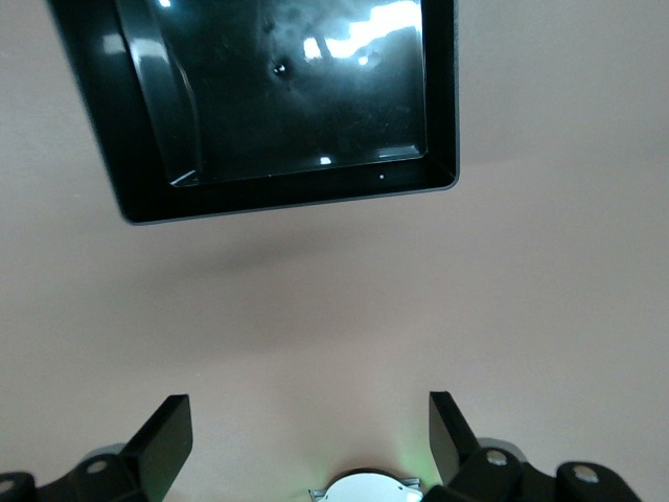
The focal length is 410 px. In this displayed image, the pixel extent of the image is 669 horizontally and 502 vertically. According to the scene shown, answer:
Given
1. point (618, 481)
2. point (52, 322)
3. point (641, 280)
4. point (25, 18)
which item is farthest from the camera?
point (52, 322)

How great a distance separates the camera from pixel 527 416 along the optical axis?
61.1cm

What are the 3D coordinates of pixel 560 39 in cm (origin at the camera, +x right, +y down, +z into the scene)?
(22.5, -21.5, 40.3)

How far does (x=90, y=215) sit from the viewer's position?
49.6cm

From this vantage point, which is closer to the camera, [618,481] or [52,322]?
[618,481]

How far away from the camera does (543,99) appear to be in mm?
427

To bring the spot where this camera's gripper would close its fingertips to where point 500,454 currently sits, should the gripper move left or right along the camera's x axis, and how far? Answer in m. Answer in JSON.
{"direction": "right", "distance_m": 0.053}

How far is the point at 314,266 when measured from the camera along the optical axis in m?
0.516

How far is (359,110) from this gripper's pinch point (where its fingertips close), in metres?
0.350

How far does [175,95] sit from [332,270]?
0.886 feet

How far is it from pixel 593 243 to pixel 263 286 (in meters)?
0.415

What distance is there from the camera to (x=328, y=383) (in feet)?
1.945

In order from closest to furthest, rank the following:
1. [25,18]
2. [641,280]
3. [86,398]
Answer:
[25,18] < [641,280] < [86,398]

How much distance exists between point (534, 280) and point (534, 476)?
460 millimetres

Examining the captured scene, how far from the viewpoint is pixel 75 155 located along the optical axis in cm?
46.6

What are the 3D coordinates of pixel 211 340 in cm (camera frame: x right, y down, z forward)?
(-17.6, 12.3, 56.7)

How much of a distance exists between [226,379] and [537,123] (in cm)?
52.7

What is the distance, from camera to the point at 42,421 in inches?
25.19

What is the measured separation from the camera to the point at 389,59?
16.40 inches

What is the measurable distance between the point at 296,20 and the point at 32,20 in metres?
0.270

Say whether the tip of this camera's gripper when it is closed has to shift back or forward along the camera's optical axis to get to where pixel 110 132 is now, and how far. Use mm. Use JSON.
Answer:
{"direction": "forward", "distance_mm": 221}

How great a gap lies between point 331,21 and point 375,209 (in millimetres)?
204

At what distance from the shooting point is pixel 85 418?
2.086ft

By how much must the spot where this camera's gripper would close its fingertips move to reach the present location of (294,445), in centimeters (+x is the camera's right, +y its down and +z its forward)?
(-5.8, 25.0, 48.4)

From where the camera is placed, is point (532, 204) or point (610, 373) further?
point (610, 373)

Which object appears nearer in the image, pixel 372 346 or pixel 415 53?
pixel 415 53

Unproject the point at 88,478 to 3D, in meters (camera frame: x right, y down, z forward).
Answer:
(-0.061, 0.055, 0.098)
